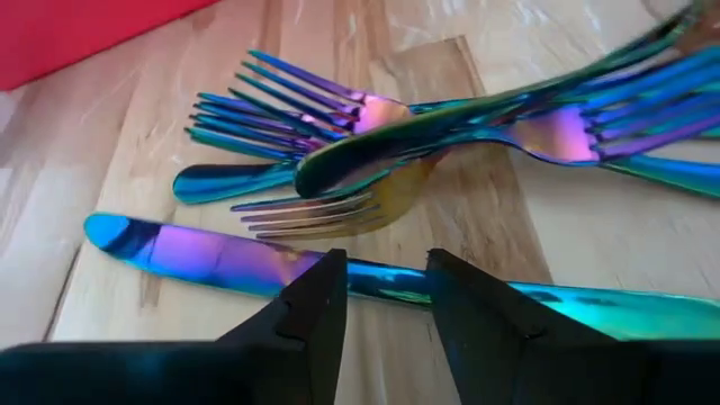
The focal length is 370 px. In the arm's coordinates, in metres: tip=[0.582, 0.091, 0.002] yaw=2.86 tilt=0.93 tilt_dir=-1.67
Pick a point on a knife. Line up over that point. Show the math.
Knife: at (206, 258)
Going straight down, the gripper lands at: (394, 266)
Error right in the picture: about -0.067 m
Error up in the picture: about 0.009 m
Picture right, in the arm's axes = (cos(yaw), sin(yaw)) = (cos(2.86), sin(2.86)) = (-0.961, 0.278)
Picture up, in the arm's axes = (-sin(yaw), cos(yaw)) = (-0.278, -0.961)
Move = error right * picture right + error up * picture up = -0.067 * (-0.961, 0.278) + 0.009 * (-0.278, -0.961) = (0.062, -0.027) m
New position = tip + move = (0.582, 0.091) + (0.062, -0.027) = (0.644, 0.064) m
Length of the move = sqrt(0.062^2 + (-0.027)^2) = 0.068 m
Lined up to begin with (within 0.02 m)? 0.068 >= 0.02, so no
